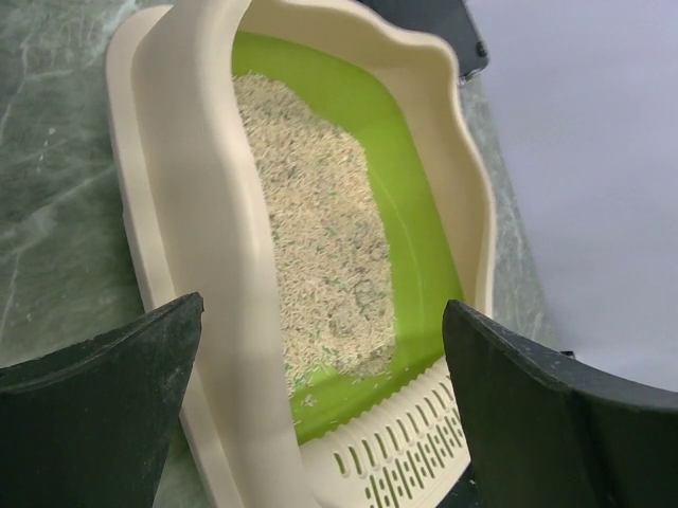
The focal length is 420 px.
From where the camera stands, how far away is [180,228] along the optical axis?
0.657 ft

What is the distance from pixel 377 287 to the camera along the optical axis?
16.25 inches

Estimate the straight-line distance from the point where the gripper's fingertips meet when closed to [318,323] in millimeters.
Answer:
213

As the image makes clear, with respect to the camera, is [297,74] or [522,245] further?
[522,245]

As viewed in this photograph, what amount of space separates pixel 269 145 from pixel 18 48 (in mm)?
176

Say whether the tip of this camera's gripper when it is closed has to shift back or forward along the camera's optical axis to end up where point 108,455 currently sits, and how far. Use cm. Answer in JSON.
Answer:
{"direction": "back", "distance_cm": 5.9}

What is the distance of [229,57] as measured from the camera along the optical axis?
0.631 feet

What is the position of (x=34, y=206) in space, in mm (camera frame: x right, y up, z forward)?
(-183, 30, 248)

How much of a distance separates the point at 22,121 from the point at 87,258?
0.094 m

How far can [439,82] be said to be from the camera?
0.341m

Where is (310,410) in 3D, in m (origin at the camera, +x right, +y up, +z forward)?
(-0.022, -0.126, 0.339)

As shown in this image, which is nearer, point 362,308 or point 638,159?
point 362,308

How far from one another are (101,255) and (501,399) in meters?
0.259

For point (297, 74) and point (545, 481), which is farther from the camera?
point (297, 74)

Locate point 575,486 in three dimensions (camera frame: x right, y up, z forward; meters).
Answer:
(0.040, -0.038, 0.068)

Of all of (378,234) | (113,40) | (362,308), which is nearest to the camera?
(113,40)

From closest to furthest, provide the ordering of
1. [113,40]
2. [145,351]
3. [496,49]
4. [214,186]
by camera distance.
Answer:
[145,351] → [214,186] → [113,40] → [496,49]

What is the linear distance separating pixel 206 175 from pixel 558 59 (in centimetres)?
75.8

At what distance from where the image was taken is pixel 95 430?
0.280 ft

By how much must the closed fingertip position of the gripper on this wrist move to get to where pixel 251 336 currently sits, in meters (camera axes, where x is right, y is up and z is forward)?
(-0.032, -0.018, 0.035)

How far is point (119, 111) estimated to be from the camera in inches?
8.36

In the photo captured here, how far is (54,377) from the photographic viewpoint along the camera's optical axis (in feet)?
0.251

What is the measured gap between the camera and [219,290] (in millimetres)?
188

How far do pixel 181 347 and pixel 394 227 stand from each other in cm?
32.3

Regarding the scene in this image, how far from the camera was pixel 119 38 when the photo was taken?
22.1cm

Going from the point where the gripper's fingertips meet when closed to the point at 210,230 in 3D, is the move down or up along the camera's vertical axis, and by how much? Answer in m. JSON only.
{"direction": "up", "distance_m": 0.030}
